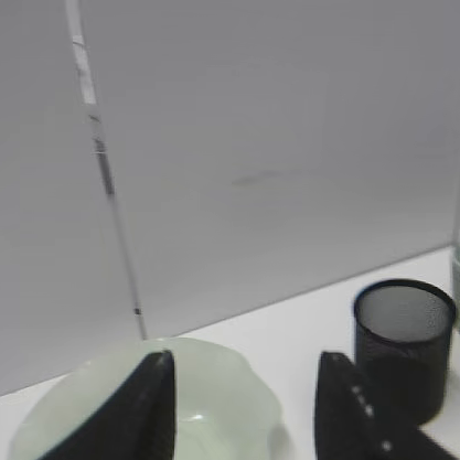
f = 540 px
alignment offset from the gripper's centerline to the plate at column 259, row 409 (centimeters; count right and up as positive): (1.8, -20.5)
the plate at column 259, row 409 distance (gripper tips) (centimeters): 33.3
